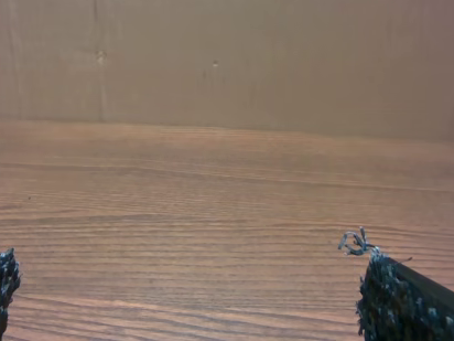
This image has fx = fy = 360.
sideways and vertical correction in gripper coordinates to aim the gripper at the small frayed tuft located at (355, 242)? It's 0.17 meters to the right and 0.18 meters down.
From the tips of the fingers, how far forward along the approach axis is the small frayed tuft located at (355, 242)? About 0.23 meters, forward only.
